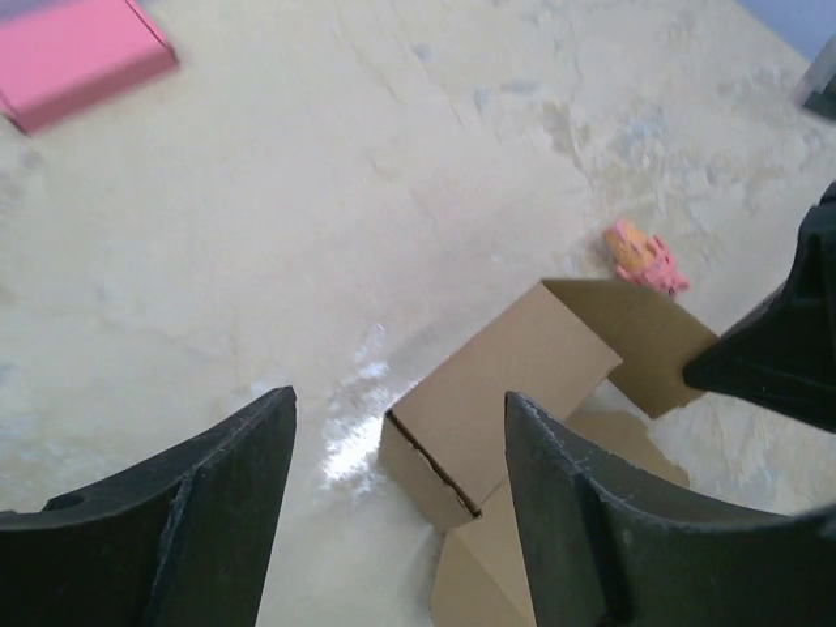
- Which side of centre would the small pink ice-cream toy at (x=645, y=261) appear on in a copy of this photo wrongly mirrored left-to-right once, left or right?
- left
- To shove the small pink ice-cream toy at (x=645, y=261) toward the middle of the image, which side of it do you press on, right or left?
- right
